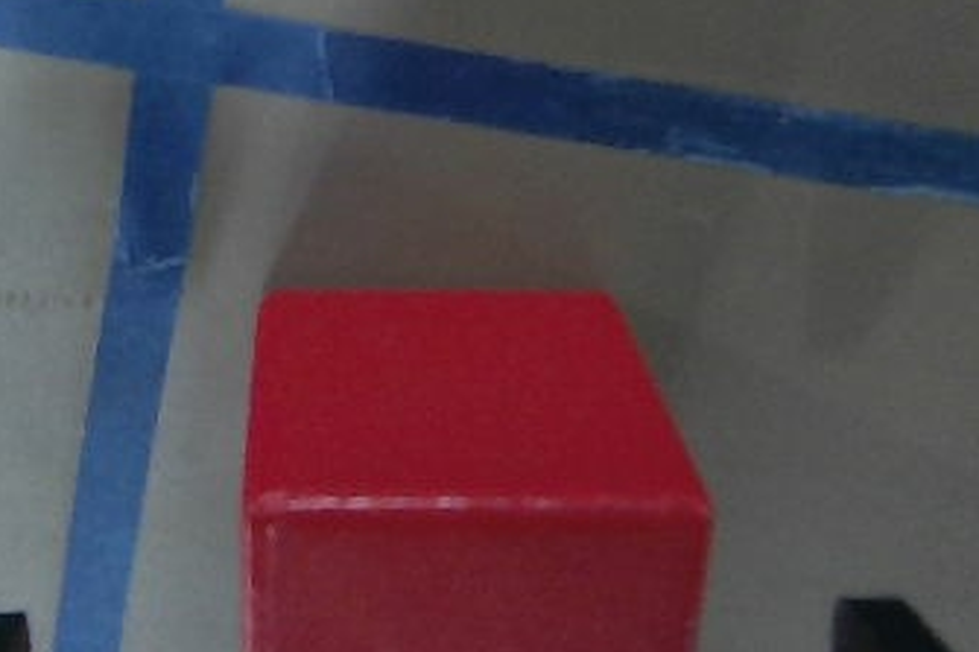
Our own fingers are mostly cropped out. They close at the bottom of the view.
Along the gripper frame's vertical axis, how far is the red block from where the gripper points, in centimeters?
up by 2.1 cm
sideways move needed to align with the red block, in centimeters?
right by 0.5 cm
